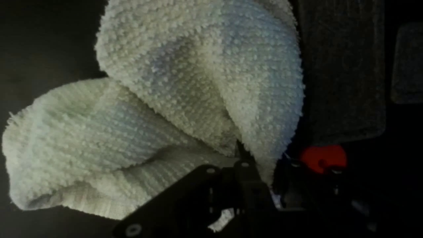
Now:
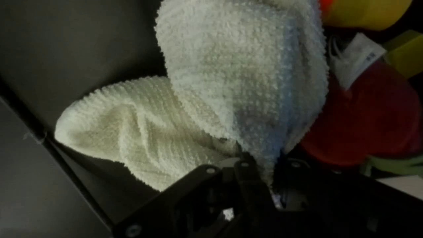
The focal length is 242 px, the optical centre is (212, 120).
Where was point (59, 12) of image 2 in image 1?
out of view
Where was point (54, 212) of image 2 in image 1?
out of view
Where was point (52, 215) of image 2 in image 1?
out of view
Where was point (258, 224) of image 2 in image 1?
on the gripper
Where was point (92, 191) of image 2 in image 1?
out of view
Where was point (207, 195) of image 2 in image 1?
on the gripper
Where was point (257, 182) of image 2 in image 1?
on the gripper
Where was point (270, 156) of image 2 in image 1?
on the gripper
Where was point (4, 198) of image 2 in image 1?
out of view
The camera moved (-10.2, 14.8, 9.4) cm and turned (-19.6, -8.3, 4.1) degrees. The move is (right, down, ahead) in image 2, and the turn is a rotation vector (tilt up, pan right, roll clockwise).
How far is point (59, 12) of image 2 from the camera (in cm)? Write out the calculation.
In image 1: out of view, so can't triangulate
Estimated depth ≈ 18.7 cm
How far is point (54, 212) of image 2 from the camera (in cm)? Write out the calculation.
In image 1: out of view, so can't triangulate
Estimated depth ≈ 34.0 cm
